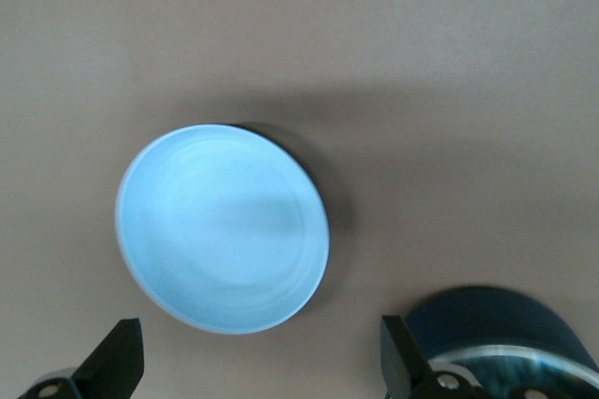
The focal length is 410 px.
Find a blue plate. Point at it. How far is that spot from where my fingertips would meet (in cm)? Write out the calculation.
Where the fingertips would meet: at (262, 324), depth ≈ 16.4 cm
Blue plate: at (224, 235), depth ≈ 38.6 cm
Forward = object depth - fingertip depth = 38.6 - 16.4 = 22.2 cm
Right of the fingertips ≈ -5.0 cm
Down from the fingertips ≈ -0.4 cm
Distance = sqrt(forward^2 + right^2 + down^2) = sqrt(22.2^2 + (-5.0)^2 + (-0.4)^2) = 22.8 cm
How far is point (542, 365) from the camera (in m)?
0.256
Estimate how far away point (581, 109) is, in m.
0.289
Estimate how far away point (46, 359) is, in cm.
49.8
